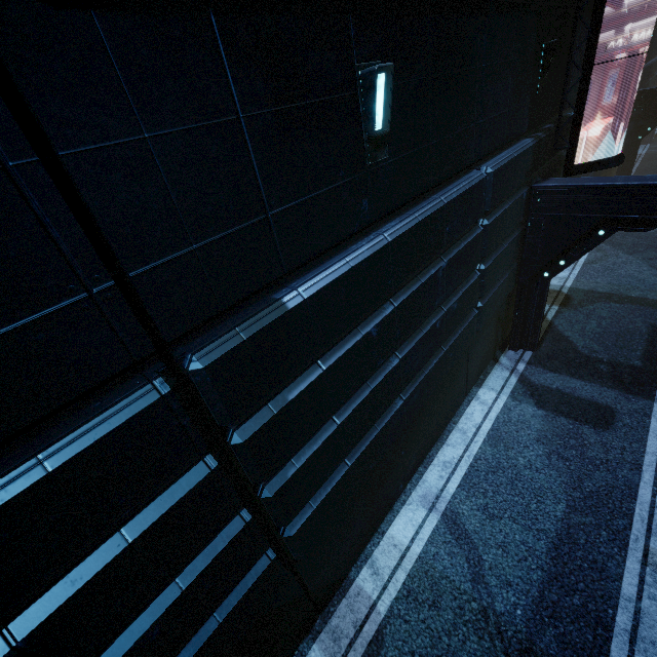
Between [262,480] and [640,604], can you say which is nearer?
[262,480]

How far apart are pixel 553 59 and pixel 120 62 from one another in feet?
28.8

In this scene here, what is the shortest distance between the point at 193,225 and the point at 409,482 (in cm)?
721

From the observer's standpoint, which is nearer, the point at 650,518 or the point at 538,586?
the point at 538,586

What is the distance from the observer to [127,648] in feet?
9.05

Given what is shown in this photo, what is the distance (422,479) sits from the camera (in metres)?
7.50

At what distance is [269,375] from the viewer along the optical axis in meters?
3.14

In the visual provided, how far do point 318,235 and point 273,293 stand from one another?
784 millimetres

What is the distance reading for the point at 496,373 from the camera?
9703 mm

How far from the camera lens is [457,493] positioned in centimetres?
711

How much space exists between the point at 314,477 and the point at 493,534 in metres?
4.52

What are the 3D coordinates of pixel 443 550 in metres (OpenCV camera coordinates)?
(2.21, 4.25, 6.29)

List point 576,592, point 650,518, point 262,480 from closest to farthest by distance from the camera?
1. point 262,480
2. point 576,592
3. point 650,518

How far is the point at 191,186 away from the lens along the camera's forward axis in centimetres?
239

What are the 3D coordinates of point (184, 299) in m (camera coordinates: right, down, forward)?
(-1.13, -0.23, 2.56)

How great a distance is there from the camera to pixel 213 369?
2.67 m

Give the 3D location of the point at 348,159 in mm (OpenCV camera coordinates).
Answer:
(212, -1790, 3482)

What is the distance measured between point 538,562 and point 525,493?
128 centimetres

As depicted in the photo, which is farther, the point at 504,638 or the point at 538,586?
the point at 538,586

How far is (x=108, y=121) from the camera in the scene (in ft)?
6.41

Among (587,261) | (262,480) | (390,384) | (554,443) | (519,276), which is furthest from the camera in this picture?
(587,261)

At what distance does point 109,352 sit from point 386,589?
6.42 metres

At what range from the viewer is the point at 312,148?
3100 millimetres
